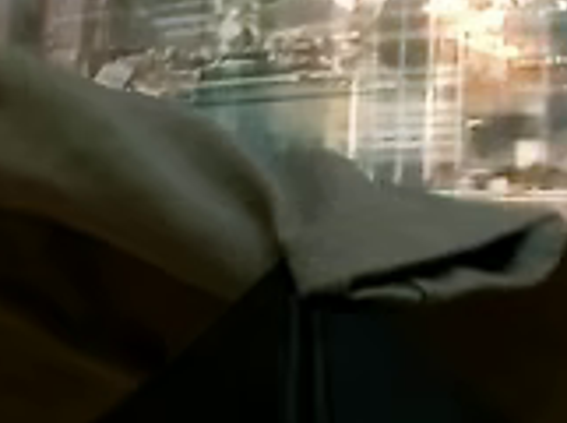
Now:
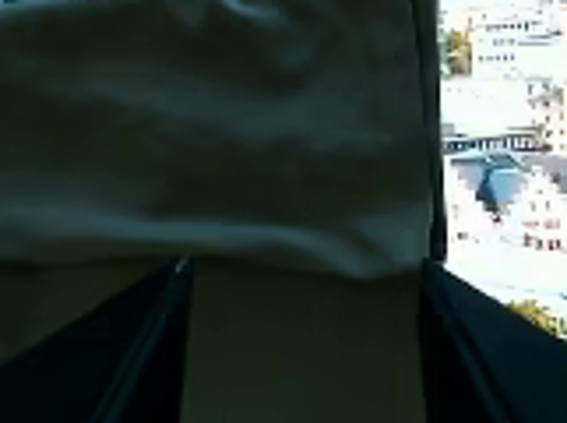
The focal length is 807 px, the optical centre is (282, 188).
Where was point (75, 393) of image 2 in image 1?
on the gripper
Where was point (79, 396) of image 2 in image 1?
on the gripper
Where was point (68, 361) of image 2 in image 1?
on the gripper
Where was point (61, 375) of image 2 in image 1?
on the gripper
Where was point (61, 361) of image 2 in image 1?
on the gripper
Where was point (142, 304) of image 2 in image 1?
on the gripper
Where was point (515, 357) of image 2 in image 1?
on the gripper
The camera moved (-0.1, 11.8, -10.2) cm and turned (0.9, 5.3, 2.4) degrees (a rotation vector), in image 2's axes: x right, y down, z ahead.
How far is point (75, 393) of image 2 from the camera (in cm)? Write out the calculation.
Match in image 1: it moves with the camera, so can't triangulate
Estimated depth ≈ 14.1 cm
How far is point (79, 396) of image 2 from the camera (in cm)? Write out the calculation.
Match in image 1: it moves with the camera, so can't triangulate
Estimated depth ≈ 14.3 cm
